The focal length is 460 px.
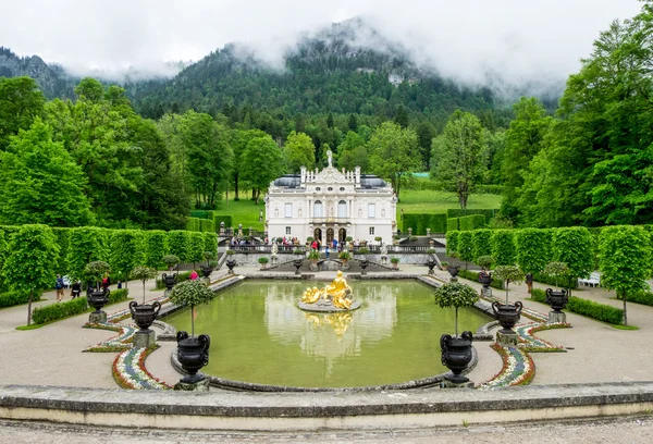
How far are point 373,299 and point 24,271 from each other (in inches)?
657

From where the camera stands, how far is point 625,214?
102ft

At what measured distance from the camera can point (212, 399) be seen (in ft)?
21.7

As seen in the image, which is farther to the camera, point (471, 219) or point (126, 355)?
point (471, 219)

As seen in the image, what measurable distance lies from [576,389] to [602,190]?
29584mm

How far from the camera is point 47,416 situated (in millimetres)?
6586

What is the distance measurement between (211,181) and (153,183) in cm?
2355

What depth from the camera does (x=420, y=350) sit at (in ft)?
46.3

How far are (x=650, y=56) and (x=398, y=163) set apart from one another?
47426 mm

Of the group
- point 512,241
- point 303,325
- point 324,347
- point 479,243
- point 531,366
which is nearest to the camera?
point 531,366

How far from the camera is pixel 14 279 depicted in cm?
1767

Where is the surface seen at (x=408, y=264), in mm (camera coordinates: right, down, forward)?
(8741, 4573, 49281)

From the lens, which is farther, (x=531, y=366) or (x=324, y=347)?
(x=324, y=347)

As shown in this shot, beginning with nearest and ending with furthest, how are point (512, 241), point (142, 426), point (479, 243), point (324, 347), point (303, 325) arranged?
point (142, 426) < point (324, 347) < point (303, 325) < point (512, 241) < point (479, 243)

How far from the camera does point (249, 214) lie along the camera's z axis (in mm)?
72938

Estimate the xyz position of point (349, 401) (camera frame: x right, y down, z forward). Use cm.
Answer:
(33, 253, 656)

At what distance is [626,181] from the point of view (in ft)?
101

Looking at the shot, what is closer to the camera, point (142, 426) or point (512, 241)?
point (142, 426)

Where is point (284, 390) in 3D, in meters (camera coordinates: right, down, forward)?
(-0.91, 3.66, 10.08)

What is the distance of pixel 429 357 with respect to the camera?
43.8ft

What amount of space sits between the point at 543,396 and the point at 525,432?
0.67 meters

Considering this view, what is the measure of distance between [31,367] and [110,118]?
3582 cm

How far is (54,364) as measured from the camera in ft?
40.0
